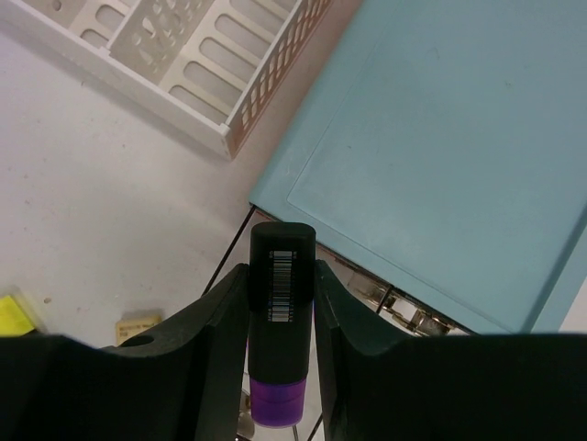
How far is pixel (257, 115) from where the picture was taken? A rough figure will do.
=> It's about 30 centimetres away.
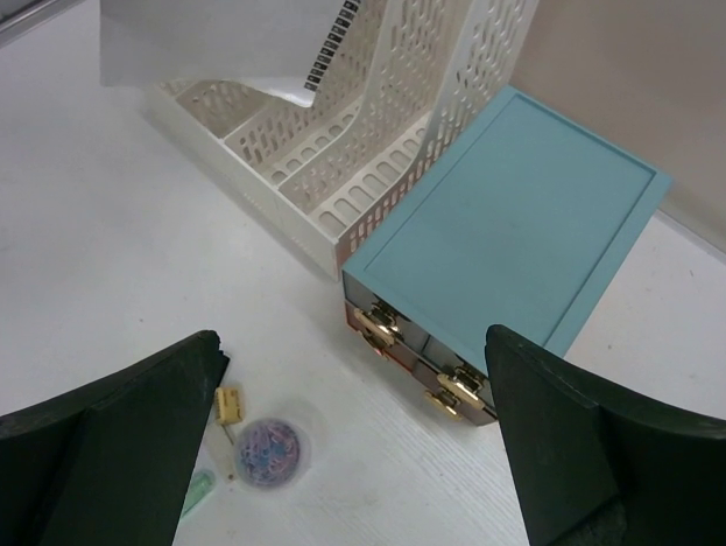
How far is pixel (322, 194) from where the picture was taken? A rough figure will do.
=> It's about 51 centimetres away.
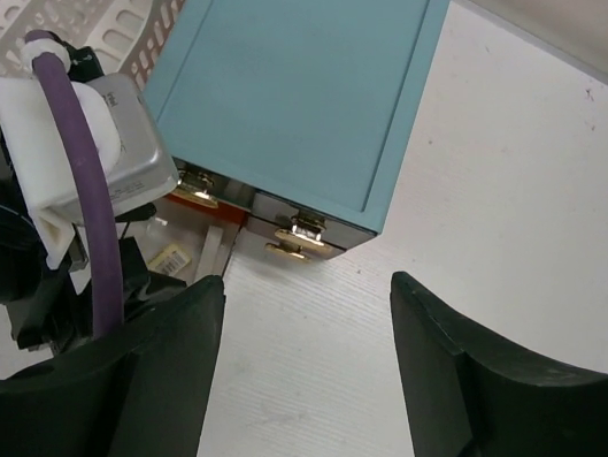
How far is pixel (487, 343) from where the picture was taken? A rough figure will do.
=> It's about 9 centimetres away.
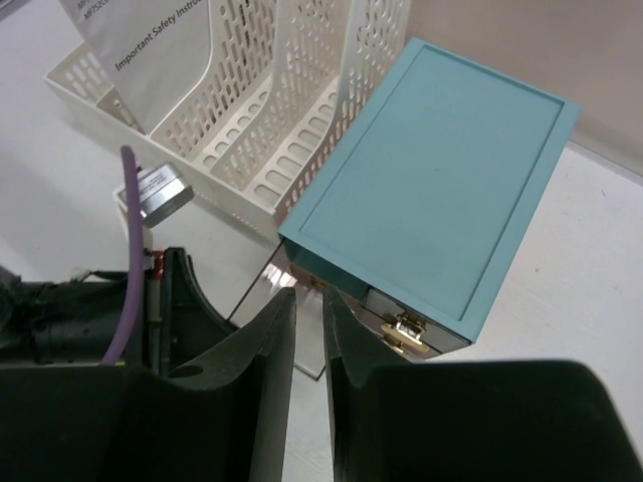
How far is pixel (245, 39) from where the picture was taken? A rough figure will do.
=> It's about 46 centimetres away.
